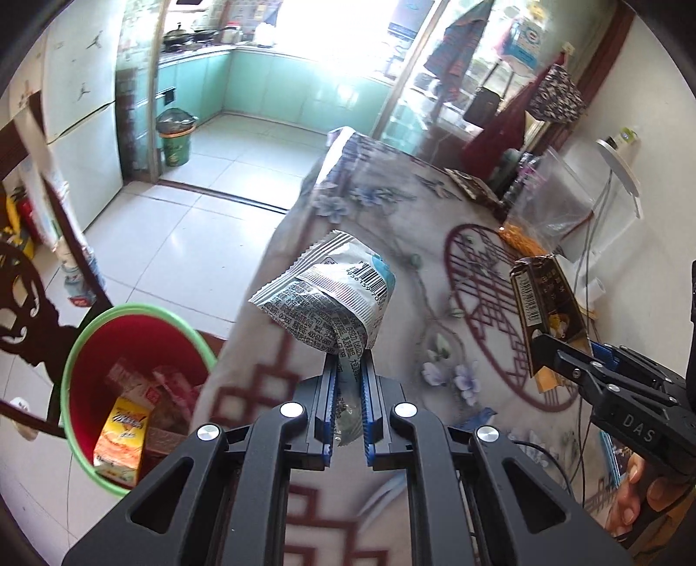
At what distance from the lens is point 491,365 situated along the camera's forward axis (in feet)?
1.041

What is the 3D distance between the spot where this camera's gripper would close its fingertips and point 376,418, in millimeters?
57

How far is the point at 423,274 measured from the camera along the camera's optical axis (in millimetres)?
371

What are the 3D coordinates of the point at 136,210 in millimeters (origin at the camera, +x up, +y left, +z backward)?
(465, 1199, -1108)

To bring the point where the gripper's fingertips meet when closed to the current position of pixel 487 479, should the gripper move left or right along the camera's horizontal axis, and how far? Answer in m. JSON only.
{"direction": "right", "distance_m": 0.034}

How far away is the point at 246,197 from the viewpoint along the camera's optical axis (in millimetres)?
1435

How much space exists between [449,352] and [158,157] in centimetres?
185.8

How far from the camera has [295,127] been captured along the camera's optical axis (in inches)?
88.32

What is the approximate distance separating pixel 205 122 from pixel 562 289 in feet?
9.160

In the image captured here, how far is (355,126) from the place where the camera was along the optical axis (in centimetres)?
222.5

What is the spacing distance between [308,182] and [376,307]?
39.3 centimetres

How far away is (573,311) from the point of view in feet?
0.439

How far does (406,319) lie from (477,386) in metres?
0.127

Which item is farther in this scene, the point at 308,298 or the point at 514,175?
the point at 514,175

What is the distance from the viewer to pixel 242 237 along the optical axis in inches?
49.42

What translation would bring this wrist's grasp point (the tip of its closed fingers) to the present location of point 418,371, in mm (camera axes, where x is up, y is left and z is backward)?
(-51, -76, -146)

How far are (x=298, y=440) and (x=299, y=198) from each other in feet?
1.309

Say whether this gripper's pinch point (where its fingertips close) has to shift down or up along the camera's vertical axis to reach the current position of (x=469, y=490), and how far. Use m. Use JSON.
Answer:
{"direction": "down", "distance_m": 0.019}

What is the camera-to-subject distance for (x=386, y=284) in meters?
0.131

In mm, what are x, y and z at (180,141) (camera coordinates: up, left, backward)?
(998, 1107, -1296)

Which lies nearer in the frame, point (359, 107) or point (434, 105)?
point (434, 105)

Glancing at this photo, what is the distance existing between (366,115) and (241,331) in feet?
8.366

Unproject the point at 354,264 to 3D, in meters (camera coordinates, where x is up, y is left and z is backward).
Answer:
(0.013, -0.003, -0.128)

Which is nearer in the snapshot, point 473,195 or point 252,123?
point 473,195

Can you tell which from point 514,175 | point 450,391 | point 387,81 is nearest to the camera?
point 450,391

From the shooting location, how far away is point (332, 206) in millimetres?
391

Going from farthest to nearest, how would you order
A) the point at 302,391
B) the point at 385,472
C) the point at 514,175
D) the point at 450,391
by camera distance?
the point at 514,175
the point at 450,391
the point at 385,472
the point at 302,391
